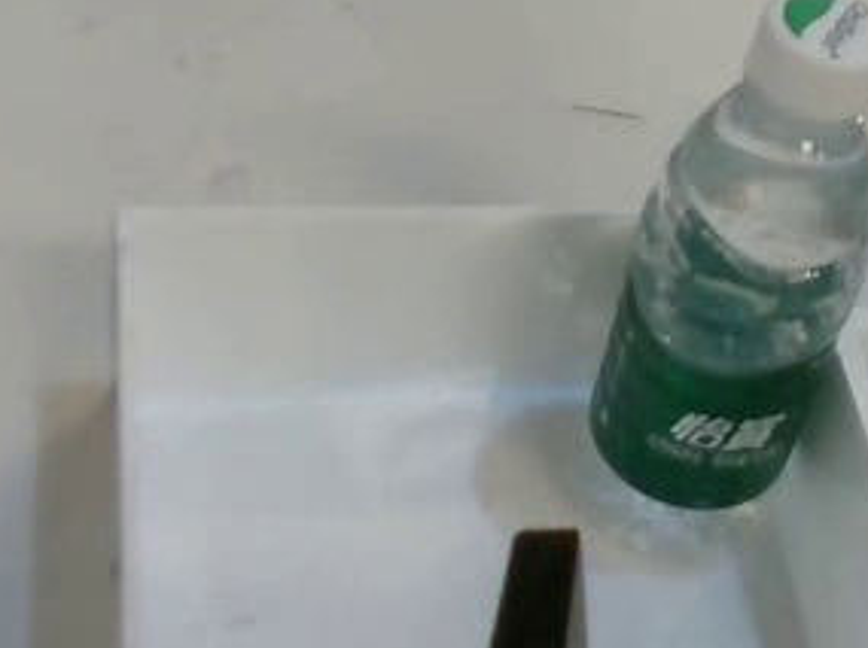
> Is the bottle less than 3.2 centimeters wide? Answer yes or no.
no
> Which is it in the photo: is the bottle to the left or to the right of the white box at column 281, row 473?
right
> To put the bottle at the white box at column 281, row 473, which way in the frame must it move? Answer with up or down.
down
